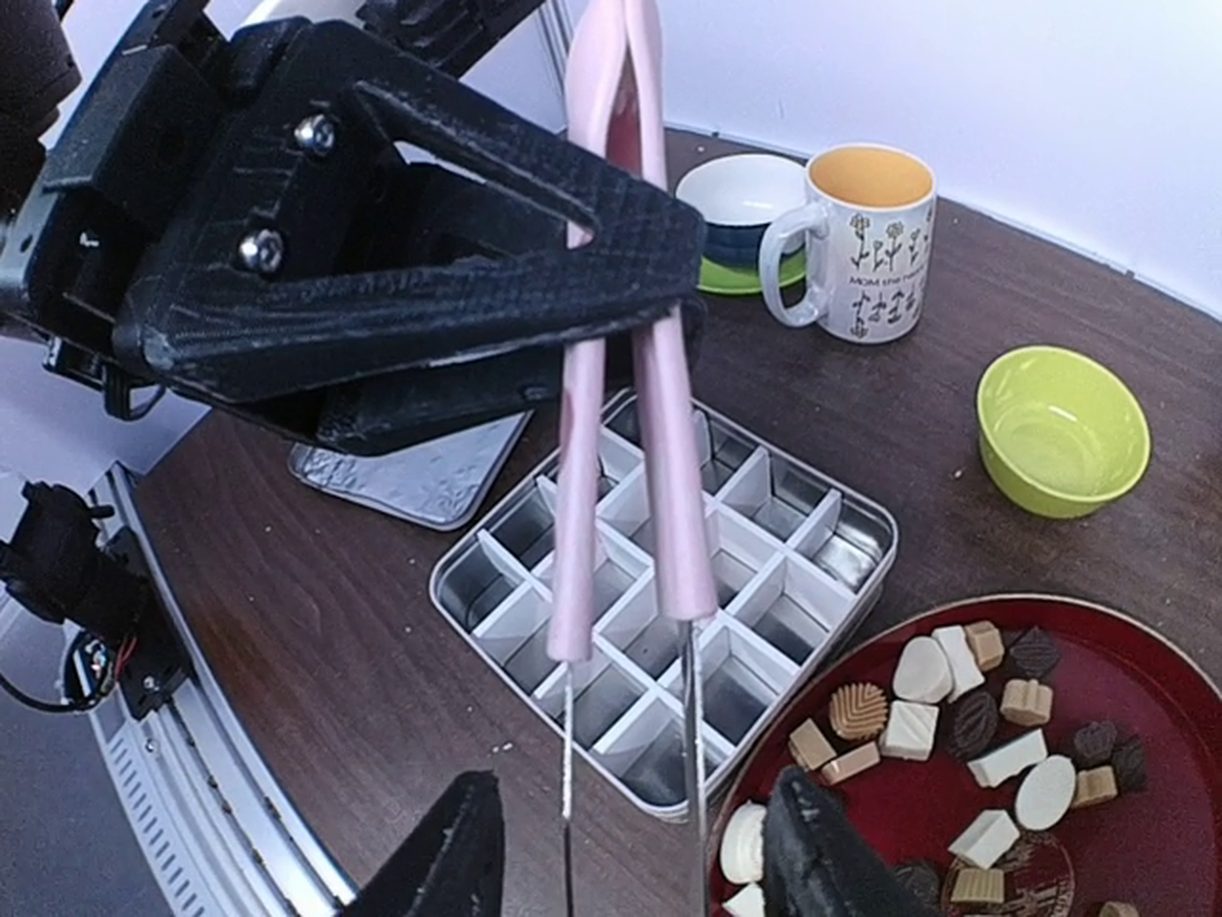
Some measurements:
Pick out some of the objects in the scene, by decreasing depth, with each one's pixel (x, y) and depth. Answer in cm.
blue white bowl: [737, 197], 51.7 cm
white floral mug: [865, 220], 35.3 cm
green bowl: [1062, 436], 34.8 cm
silver compartment tray: [799, 556], 30.1 cm
chocolate candy: [858, 711], 27.8 cm
chocolate candy: [986, 644], 27.8 cm
chocolate candy: [1033, 654], 27.2 cm
chocolate candy: [808, 746], 27.2 cm
chocolate candy: [972, 719], 26.3 cm
chocolate candy: [1028, 703], 25.4 cm
chocolate candy: [1095, 744], 23.6 cm
chocolate candy: [921, 879], 22.5 cm
chocolate candy: [1129, 761], 22.2 cm
chocolate candy: [1095, 786], 22.1 cm
chocolate candy: [972, 885], 21.6 cm

